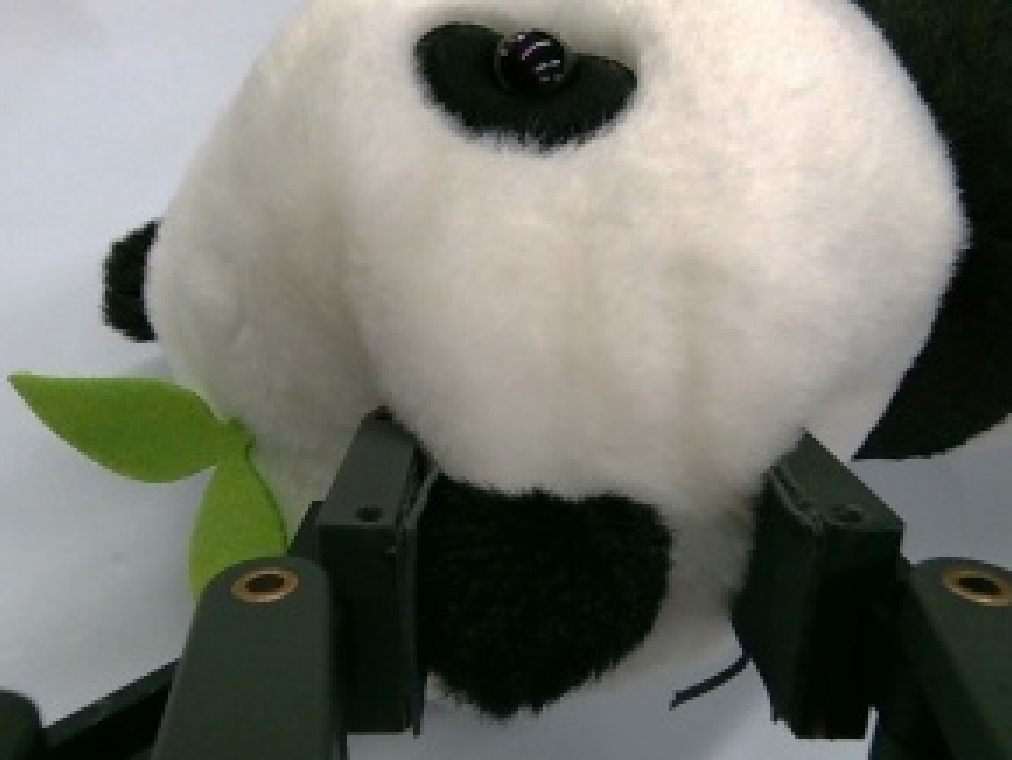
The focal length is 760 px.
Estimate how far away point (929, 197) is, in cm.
10.6
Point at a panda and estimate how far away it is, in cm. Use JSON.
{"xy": [639, 236], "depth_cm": 9.8}
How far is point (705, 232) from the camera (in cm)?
9.6
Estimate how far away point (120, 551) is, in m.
0.152
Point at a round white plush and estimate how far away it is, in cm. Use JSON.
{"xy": [625, 302], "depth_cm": 9.8}
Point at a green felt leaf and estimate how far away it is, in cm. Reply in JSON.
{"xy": [148, 443], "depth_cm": 13.7}
